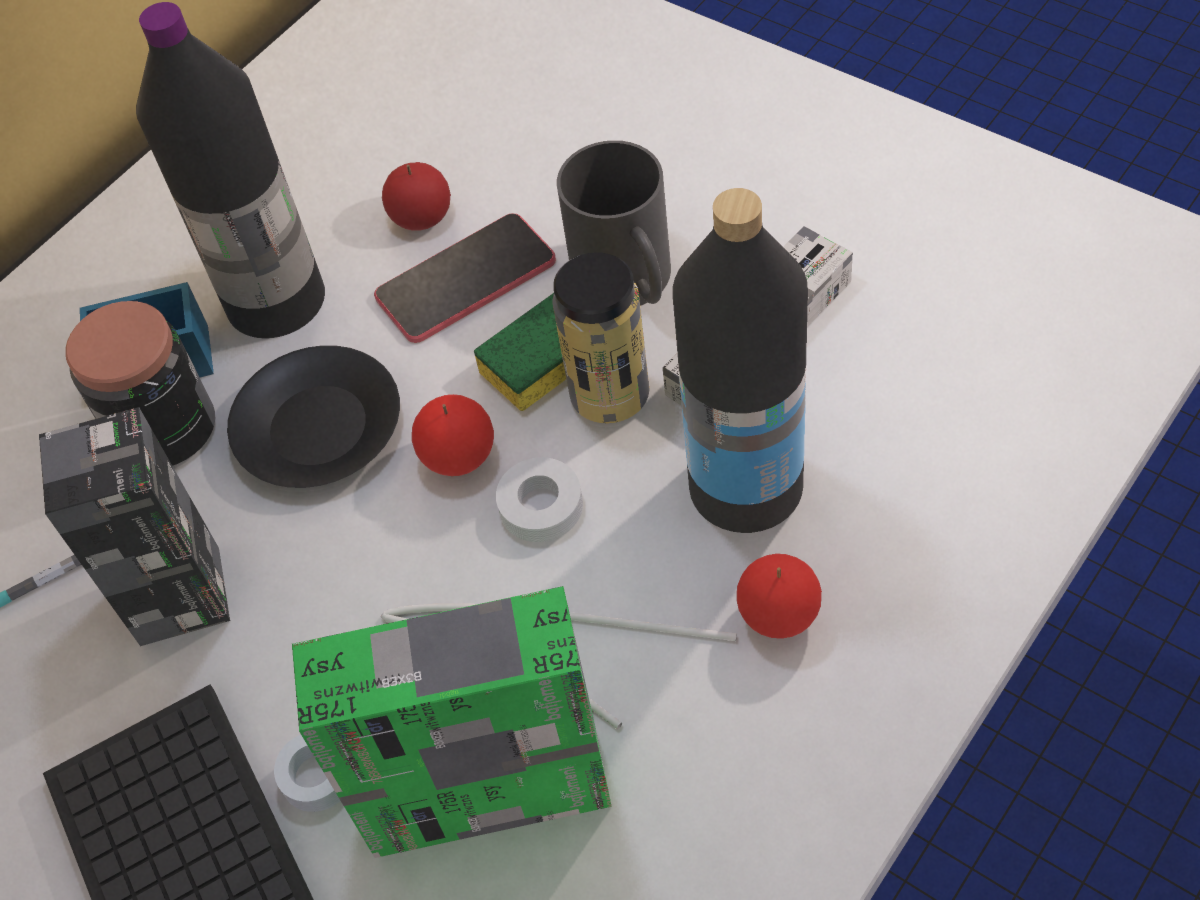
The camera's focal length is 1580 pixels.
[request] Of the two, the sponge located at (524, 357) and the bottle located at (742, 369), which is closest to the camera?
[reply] the bottle
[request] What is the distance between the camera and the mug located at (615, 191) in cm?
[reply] 132.7 cm
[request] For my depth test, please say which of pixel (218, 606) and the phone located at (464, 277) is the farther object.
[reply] the phone located at (464, 277)
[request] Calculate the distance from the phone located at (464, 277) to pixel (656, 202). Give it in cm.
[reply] 19.7 cm
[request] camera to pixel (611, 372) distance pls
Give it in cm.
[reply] 120.1 cm
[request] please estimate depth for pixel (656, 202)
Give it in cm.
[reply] 125.0 cm
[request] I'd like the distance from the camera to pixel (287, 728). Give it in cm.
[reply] 113.6 cm
